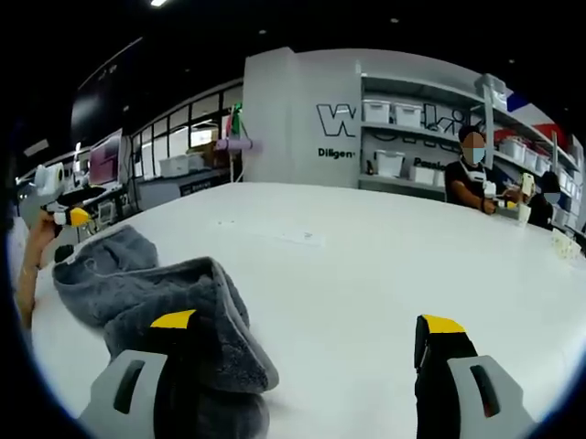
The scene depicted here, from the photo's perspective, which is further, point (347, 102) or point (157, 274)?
point (347, 102)

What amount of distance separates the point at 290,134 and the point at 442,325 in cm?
275.4

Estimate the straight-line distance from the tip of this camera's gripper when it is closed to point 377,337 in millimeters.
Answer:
93

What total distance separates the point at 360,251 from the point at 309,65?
2.86m

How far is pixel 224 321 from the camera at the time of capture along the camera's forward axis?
0.374ft

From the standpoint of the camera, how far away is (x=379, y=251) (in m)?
0.34

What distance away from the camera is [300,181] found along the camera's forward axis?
268.8 cm

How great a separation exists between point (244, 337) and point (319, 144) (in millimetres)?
2647

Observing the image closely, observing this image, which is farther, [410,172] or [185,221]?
[410,172]

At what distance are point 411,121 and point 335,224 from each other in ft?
5.78

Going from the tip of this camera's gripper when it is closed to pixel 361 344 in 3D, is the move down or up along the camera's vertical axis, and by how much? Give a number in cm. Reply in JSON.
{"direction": "down", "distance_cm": 5.8}

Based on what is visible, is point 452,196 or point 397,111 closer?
point 452,196

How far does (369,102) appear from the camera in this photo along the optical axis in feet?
5.08

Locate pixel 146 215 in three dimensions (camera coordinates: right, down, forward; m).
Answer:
(-0.588, -0.050, 0.541)

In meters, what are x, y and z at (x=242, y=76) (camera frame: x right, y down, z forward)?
(-1.153, -2.832, 2.629)

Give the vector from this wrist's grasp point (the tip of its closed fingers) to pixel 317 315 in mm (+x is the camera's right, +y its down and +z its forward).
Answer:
(3, 41, 71)

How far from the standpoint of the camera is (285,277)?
266 millimetres

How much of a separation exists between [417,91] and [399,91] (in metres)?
0.25

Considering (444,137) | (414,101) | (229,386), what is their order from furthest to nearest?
(414,101)
(444,137)
(229,386)

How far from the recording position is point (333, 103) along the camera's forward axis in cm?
217.9

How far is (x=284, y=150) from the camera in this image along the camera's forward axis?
8.310 feet

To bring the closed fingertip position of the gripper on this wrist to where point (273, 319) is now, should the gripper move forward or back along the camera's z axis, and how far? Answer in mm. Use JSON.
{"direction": "forward", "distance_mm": 65}

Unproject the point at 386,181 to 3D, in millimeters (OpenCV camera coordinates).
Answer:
(829, -474, 1786)

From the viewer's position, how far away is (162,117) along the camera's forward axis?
373.7 cm

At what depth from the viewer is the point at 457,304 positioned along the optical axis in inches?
7.40

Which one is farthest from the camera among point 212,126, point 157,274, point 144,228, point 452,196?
point 212,126

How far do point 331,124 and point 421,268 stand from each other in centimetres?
250.2
